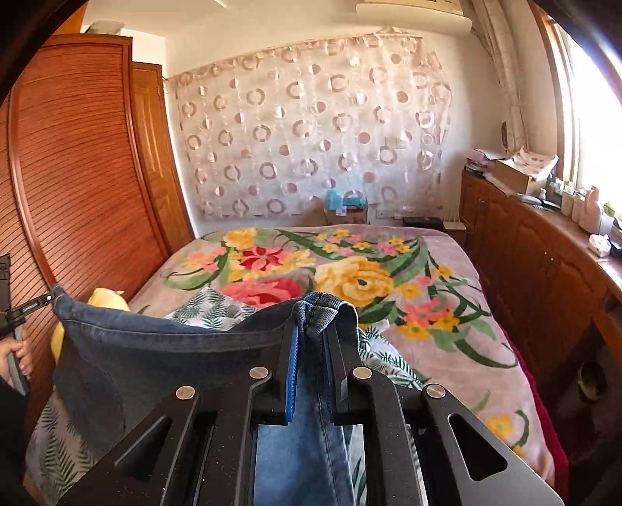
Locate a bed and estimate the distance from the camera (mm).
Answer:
[446,295], 699 mm

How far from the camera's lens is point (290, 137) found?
5.416 feet

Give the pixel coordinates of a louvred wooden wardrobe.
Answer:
[78, 175]

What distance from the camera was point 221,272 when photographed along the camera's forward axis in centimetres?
95.7

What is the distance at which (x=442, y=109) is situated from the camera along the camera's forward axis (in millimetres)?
1325

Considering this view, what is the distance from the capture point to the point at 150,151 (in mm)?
1524

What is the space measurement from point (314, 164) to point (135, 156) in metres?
1.262

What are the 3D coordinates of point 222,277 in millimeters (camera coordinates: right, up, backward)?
(-348, -39, -927)

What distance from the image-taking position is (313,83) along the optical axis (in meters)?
1.402

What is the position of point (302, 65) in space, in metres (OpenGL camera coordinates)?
(-0.058, 1.478, -1.326)

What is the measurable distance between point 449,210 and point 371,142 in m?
0.821

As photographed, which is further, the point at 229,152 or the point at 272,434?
the point at 229,152

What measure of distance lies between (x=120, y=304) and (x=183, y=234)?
1.636 m

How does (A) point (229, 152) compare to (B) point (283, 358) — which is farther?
(A) point (229, 152)

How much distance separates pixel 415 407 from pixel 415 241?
1.084 m

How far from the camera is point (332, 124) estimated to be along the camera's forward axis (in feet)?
5.115

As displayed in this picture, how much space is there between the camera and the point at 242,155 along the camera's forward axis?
1.759 meters

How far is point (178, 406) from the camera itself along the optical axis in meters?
0.056

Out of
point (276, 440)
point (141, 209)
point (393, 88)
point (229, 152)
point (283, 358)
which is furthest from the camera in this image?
point (229, 152)
